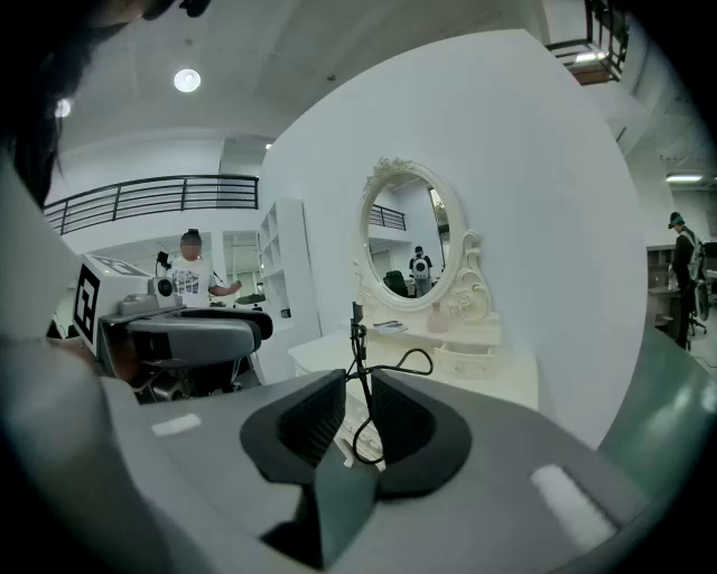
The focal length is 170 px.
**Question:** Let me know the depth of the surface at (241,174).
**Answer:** 313 cm

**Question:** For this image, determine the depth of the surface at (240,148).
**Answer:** 304 cm

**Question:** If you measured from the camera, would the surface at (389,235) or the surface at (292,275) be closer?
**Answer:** the surface at (389,235)

